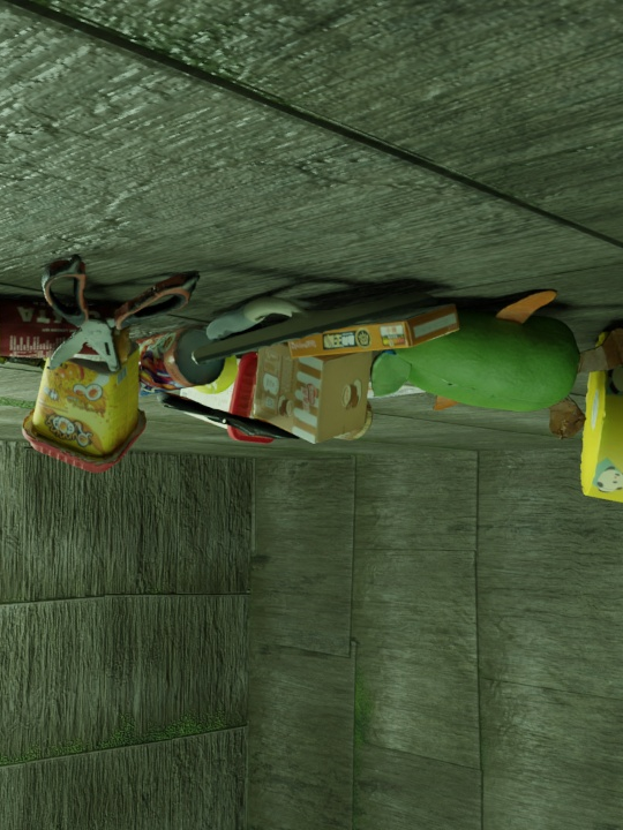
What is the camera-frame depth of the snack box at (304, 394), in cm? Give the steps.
Edges: (252, 393), (369, 393)
Actual size across the view ~ 12.2 cm
Size in the image = 369 - 252 = 117 px
Focal length ~ 1060 px
Depth = focal length * actual size / size in the image = 1060 * 12.2 / 117 = 110.5 cm
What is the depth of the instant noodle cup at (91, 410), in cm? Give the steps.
Edges: (120, 332), (119, 459)
Actual size across the view ~ 13.7 cm
Size in the image = sqrt((120 - 119)**2 + (459 - 332)**2) = 127 px
Depth = focal length * actual size / size in the image = 1060 * 13.7 / 127 = 114.3 cm
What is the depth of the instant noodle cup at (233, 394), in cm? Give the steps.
Edges: (248, 355), (268, 444)
Actual size across the view ~ 12.2 cm
Size in the image = sqrt((268 - 248)**2 + (444 - 355)**2) = 91 px
Depth = focal length * actual size / size in the image = 1060 * 12.2 / 91 = 142.1 cm
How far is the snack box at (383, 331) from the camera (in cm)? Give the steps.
Edges: (290, 356), (457, 319)
Actual size across the view ~ 16.1 cm
Size in the image = sqrt((457 - 290)**2 + (356 - 319)**2) = 171 px
Depth = focal length * actual size / size in the image = 1060 * 16.1 / 171 = 99.8 cm
